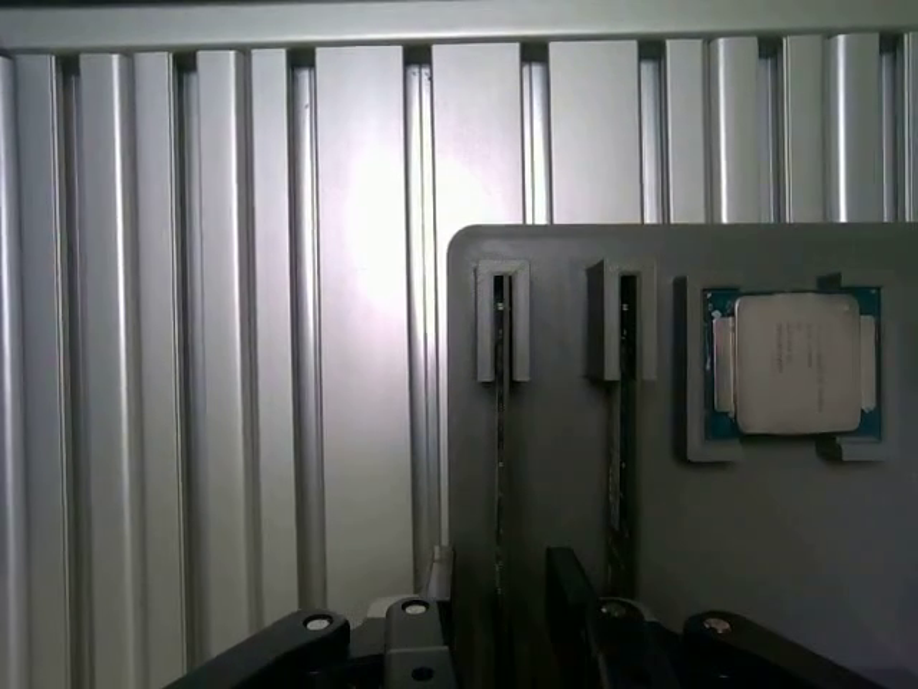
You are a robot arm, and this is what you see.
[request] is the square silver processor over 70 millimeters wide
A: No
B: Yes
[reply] A
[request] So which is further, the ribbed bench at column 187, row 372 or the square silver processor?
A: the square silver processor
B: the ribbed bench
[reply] B
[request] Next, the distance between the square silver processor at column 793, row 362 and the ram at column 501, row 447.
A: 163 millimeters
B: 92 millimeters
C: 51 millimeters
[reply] B
